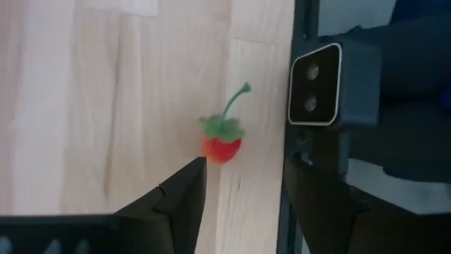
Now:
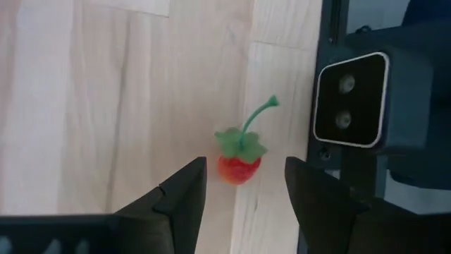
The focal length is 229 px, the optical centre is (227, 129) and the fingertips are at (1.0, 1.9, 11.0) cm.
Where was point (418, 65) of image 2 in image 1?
[367, 53]
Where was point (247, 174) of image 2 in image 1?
[229, 154]
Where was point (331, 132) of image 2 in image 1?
[301, 116]
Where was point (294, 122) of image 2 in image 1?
[271, 110]
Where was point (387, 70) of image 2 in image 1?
[341, 58]
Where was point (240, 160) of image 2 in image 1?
[221, 141]
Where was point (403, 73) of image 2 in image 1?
[354, 60]
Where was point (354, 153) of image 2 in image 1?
[322, 135]
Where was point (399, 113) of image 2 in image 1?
[353, 94]
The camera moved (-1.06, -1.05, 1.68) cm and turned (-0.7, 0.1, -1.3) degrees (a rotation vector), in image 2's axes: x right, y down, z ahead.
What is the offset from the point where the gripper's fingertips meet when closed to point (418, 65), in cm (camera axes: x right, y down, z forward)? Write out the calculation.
Same point in image 1: (367, 53)
Lens distortion: small
Corrected for the turn = (367, 53) rotated by (0.7, -0.1, 1.3) degrees = (369, 53)
Disparity in x = 369 − 418 = -49 px
Pixels from centre = 369 − 227 = 142 px
Depth = (focal length × move right − pixels from centre × move ahead) / disparity = (229 × (-1.06) − 142 × 1.68) / (-49) = (-242.74 − 238.56) / (-49) = -481.3 / (-49) = 9.8 cm
Right of the camera = (x − centre x) × depth / focal length = (418 − 227) × 9.8 / 229 = 8.2 cm
Down from the camera = (y − centre y) × depth / focal length = (65 − 129) × 9.8 / 229 = -2.7 cm
From the fingertips = (right, down, depth) − fingertips = (8.2, -2.7, 9.8) − (1.0, 1.9, 11.0) = (7.2, -4.6, -1.2) cm
Between the fingers? no
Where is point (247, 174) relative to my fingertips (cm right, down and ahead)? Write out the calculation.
Same point in image 1: (229, 154)
Lens distortion: small
Corrected for the turn = (229, 154) rotated by (0.7, -0.1, 1.3) degrees = (228, 151)
Disparity in y = 151 − 174 = -23 px
Pixels from centre = 151 − 129 = 22 px
Depth = (focal length × move down − pixels from centre × move ahead) / disparity = (229 × (-1.05) − 22 × 1.68) / (-23) = (-240.45 − 36.96) / (-23) = -277.41 / (-23) = 12.1 cm
Right of the camera = (x − centre x) × depth / focal length = (247 − 227) × 12.1 / 229 = 1.1 cm
Down from the camera = (y − centre y) × depth / focal length = (174 − 129) × 12.1 / 229 = 2.4 cm
From the fingertips = (right, down, depth) − fingertips = (1.1, 2.4, 12.1) − (1.0, 1.9, 11.0) = (0.1, 0.5, 1.1) cm
Between the fingers? maybe
